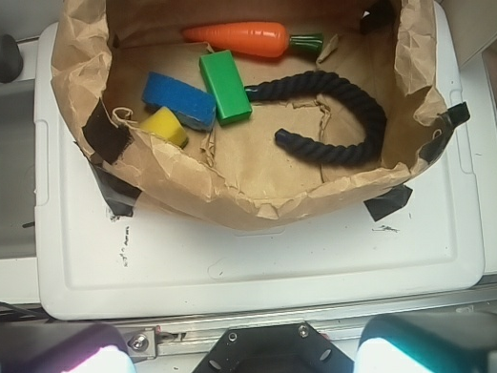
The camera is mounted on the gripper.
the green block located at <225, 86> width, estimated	30 mm
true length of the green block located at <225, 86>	67 mm
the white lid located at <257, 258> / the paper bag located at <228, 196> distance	119 mm
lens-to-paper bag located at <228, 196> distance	178 mm
